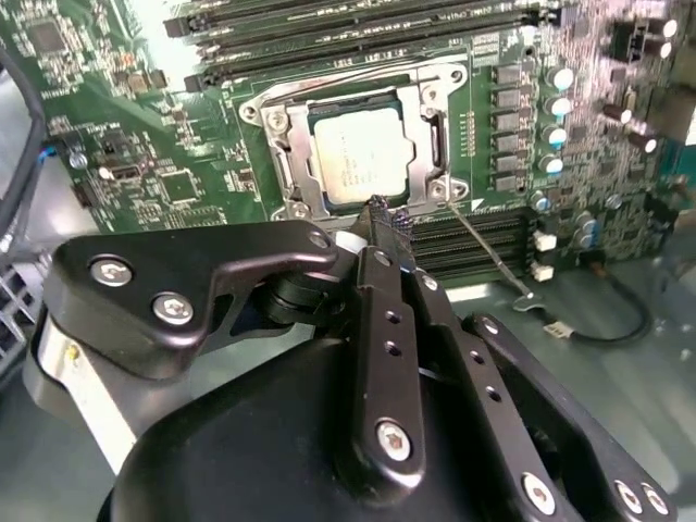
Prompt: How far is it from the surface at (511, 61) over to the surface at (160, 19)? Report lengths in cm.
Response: ~14.9 centimeters

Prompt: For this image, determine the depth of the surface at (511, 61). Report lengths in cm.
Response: ~18.7 centimeters

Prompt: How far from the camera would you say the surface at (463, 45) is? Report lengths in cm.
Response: ~18.3 centimeters

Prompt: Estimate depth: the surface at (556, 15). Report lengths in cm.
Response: ~16.4 centimeters

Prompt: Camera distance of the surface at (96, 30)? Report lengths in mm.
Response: ~176 millimeters

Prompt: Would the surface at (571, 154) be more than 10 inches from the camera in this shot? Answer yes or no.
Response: No

